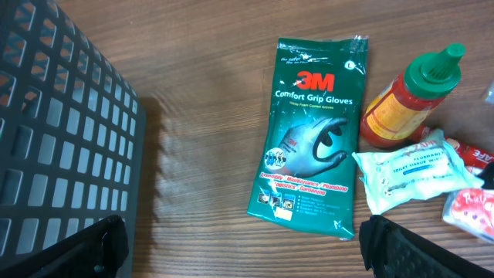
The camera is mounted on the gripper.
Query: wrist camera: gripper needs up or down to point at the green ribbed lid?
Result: Up
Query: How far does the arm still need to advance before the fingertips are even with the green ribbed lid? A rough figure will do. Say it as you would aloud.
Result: Fourteen centimetres
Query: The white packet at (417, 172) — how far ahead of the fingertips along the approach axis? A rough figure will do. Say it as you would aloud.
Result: Eighteen centimetres
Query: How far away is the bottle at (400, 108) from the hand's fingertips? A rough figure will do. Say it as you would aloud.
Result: Twenty-three centimetres
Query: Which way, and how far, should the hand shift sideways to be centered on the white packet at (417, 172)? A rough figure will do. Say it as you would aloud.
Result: Right by twenty-one centimetres
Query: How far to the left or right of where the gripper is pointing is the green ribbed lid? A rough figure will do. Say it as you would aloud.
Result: Right by sixteen centimetres
